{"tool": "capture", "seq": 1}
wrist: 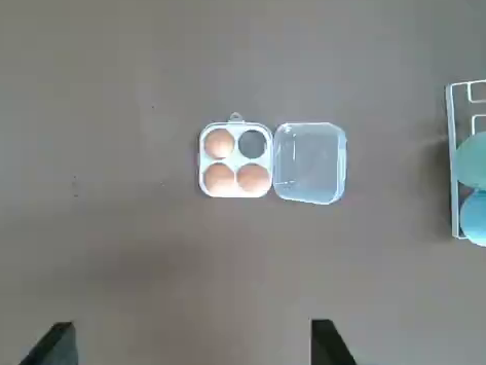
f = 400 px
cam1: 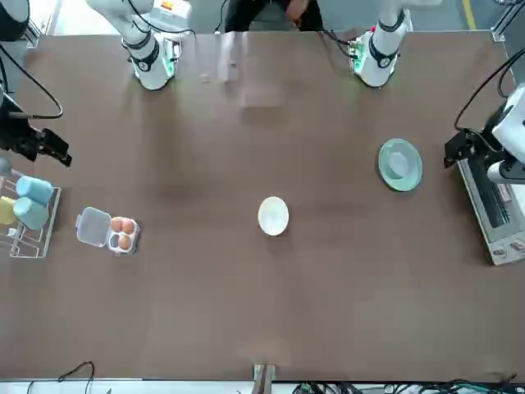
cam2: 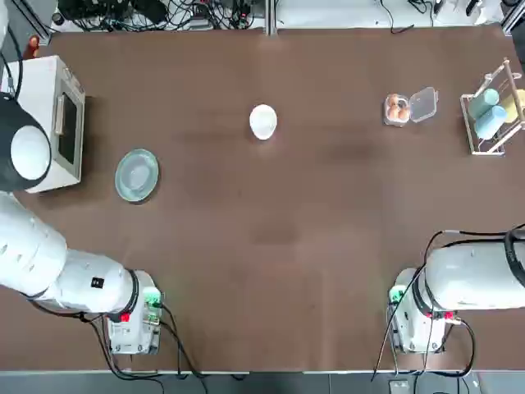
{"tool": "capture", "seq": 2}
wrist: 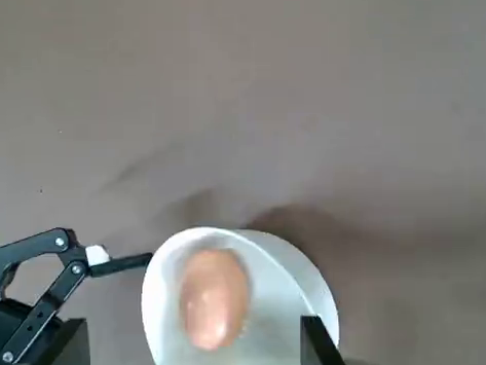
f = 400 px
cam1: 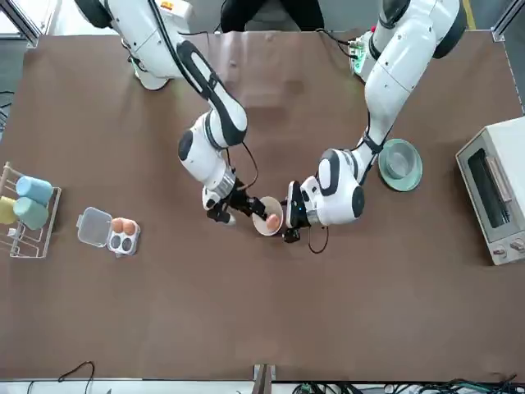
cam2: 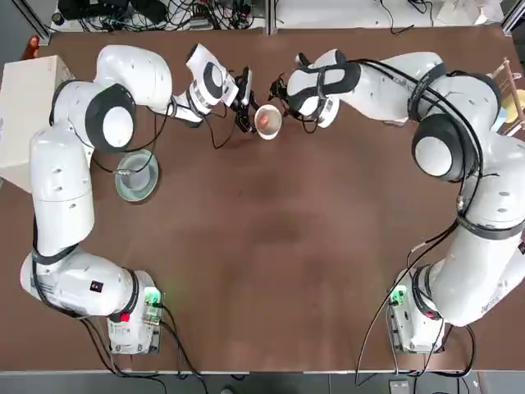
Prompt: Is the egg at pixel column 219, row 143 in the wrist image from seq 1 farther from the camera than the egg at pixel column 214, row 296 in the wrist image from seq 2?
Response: yes

